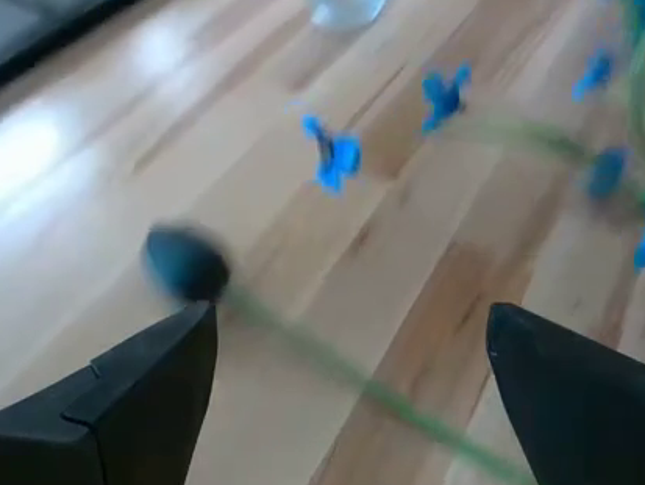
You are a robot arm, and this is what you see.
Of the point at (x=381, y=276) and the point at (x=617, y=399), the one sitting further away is the point at (x=381, y=276).
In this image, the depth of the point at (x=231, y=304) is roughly 24.7 cm.
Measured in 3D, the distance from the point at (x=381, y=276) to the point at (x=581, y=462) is 18.0 cm.
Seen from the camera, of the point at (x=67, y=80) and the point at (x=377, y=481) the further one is the point at (x=67, y=80).
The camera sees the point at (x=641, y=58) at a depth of 36.9 cm.
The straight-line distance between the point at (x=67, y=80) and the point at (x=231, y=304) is 23.2 cm.
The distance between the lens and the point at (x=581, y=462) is 7.7 cm.
